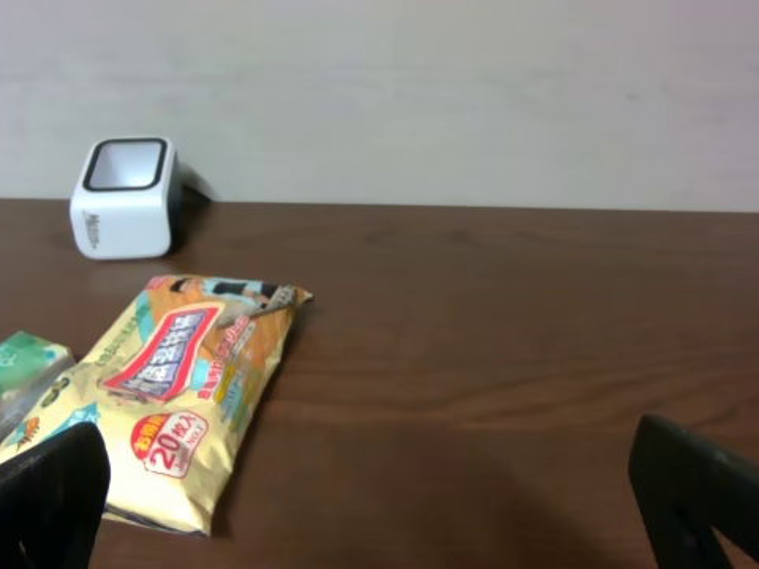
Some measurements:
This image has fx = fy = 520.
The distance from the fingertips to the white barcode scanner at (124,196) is 17.3 inches.
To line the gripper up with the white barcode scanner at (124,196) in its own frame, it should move 8.5 inches to the left and 2.0 inches down.
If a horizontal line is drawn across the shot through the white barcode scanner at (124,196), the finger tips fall below it.
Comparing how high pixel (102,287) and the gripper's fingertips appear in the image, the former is higher.
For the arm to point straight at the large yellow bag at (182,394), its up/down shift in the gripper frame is 4.1 inches down.
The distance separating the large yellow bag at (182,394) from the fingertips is 8.4 inches.
